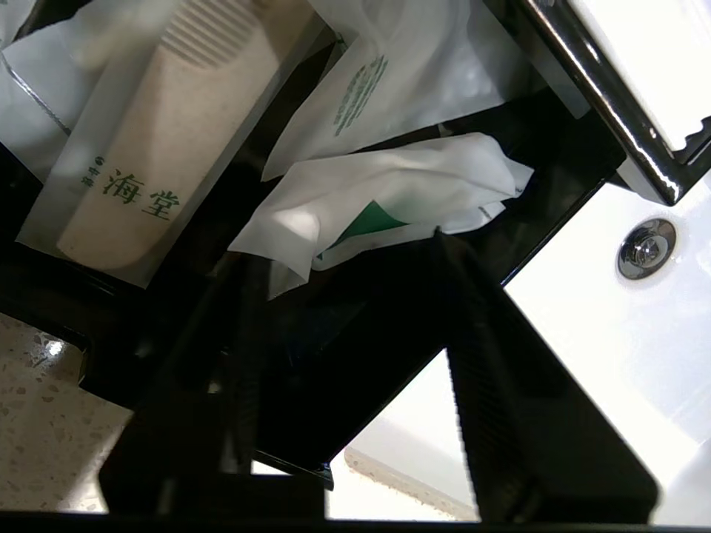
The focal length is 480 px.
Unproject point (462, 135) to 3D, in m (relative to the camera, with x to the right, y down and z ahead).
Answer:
(0.030, -0.037, 0.140)

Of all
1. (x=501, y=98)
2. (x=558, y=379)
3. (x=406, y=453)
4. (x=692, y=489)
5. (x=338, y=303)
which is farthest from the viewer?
(x=692, y=489)

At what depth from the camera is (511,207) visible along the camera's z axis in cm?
14.8

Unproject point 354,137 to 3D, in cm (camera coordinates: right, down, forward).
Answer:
(-0.1, -3.6, 13.5)

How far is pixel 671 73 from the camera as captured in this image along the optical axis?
0.12 meters

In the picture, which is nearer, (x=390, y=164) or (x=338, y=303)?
(x=390, y=164)

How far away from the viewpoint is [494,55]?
0.416 feet

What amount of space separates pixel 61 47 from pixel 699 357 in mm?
602

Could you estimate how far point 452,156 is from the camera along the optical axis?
13.5cm

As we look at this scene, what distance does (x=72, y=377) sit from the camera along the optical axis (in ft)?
0.55

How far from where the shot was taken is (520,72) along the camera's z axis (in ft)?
0.44

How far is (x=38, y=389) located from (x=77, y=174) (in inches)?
3.56

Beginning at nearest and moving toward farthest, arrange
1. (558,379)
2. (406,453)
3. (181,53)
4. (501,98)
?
(558,379) → (181,53) → (501,98) → (406,453)

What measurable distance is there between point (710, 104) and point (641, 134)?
0.74 inches

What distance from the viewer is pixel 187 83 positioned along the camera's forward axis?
0.389 ft

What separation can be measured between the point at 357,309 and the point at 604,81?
0.315ft

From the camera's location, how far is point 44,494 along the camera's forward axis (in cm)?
18.2

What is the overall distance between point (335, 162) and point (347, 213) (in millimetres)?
14

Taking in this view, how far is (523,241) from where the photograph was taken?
0.14 meters

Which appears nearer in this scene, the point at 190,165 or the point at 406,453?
the point at 190,165

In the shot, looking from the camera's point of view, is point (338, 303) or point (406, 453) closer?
point (338, 303)

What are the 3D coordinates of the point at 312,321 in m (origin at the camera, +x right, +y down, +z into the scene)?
(-0.016, 0.019, 0.167)

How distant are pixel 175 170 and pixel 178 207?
12mm
